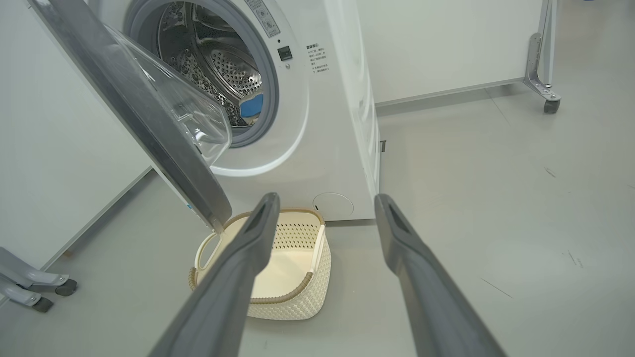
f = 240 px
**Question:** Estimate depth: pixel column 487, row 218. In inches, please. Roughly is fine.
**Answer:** Approximately 23in.

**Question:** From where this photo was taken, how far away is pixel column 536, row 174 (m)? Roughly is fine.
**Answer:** Looks like 0.65m.

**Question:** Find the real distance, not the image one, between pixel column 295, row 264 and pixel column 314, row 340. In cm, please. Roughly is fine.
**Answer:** About 20cm apart.

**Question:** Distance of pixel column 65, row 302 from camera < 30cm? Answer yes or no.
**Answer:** no

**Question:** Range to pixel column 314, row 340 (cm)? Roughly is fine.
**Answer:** Approximately 49cm.

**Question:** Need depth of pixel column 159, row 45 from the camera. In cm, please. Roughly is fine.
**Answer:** It's 54cm away.

